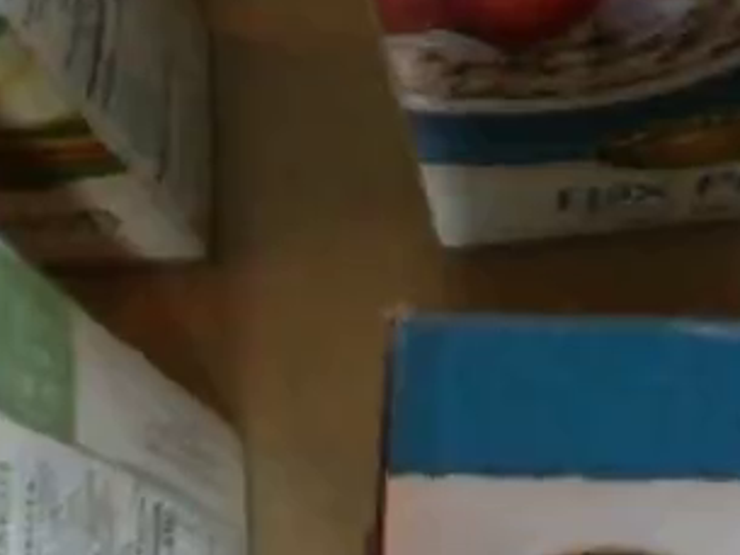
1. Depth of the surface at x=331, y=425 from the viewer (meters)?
About 0.371m
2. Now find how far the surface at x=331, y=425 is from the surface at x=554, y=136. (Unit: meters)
About 0.112m
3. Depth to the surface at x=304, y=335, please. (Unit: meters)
About 0.378m
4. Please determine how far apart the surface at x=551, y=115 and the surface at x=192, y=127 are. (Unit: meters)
About 0.115m
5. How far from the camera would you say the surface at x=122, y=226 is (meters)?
About 0.344m
